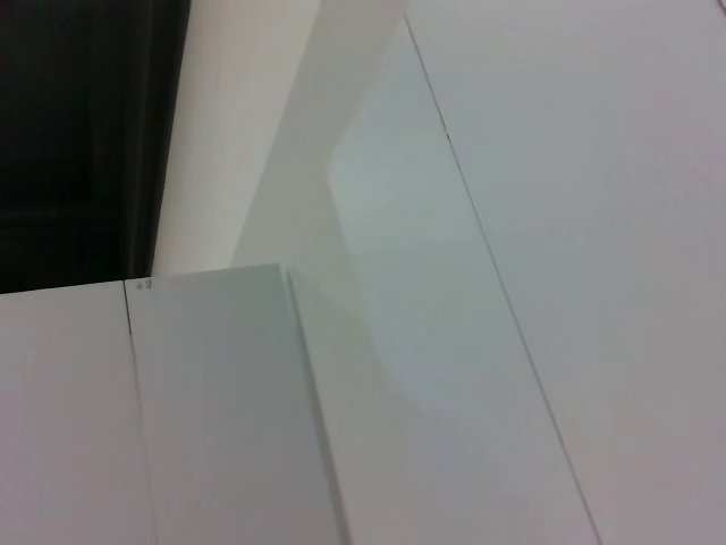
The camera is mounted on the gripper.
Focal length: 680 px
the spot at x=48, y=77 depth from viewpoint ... 335 centimetres.
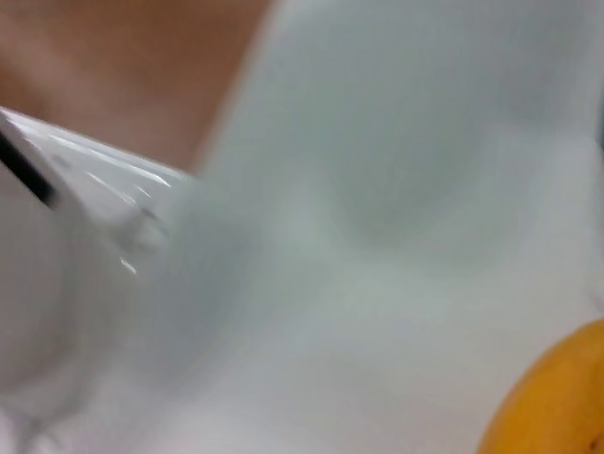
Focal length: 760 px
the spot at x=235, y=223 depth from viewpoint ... 27 centimetres.
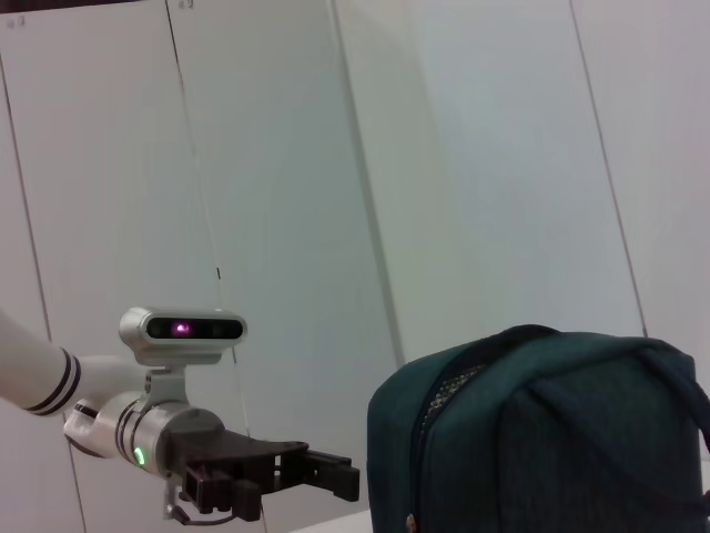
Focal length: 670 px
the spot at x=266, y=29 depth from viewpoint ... 156 centimetres.
